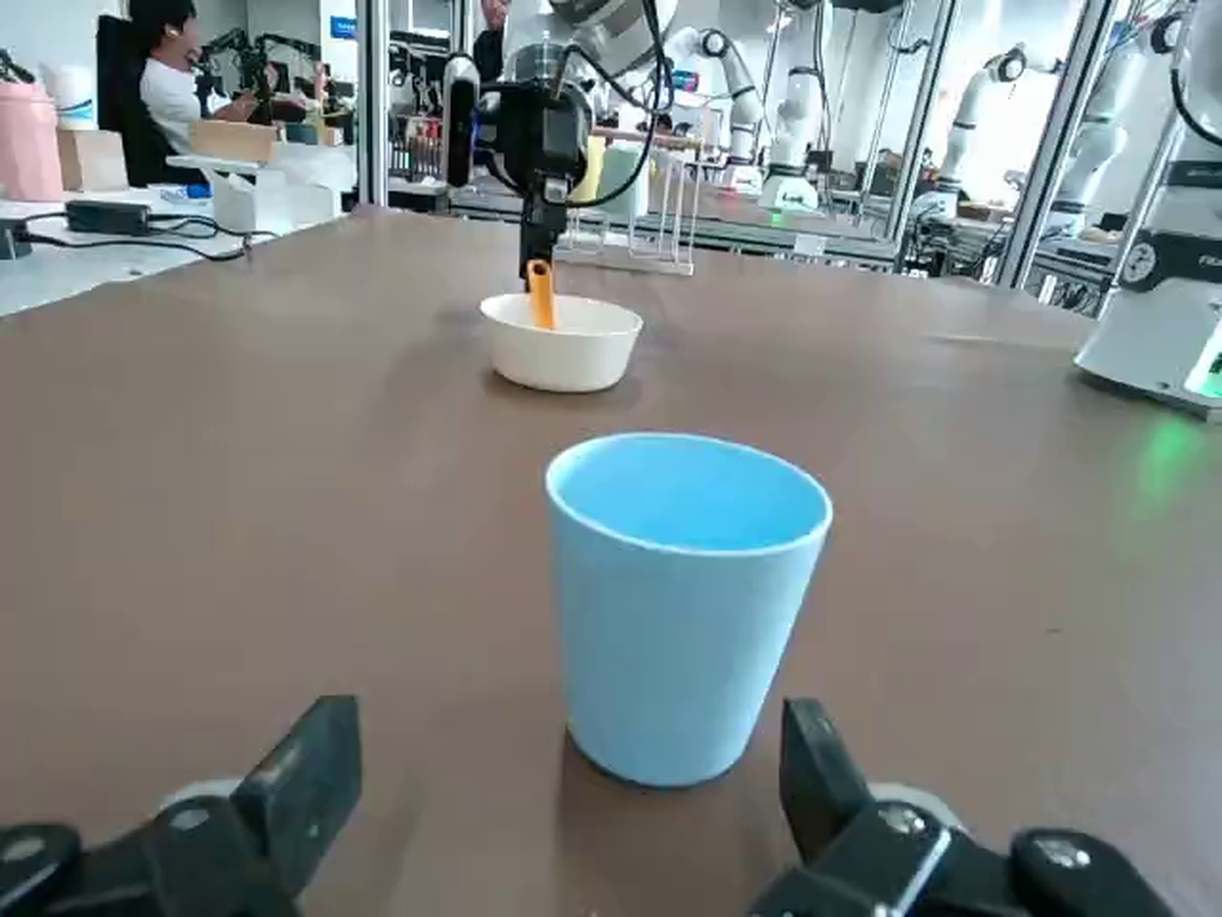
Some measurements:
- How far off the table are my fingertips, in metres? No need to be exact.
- 0.06 m.
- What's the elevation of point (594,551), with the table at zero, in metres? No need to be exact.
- 0.08 m.
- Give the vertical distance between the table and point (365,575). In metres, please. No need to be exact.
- 0.00 m.
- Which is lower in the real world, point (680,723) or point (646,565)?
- Point (680,723).
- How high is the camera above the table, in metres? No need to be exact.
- 0.17 m.
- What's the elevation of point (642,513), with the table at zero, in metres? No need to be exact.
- 0.06 m.
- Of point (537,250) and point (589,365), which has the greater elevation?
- Point (537,250).
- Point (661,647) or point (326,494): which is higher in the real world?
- Point (661,647).
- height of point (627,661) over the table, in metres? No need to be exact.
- 0.05 m.
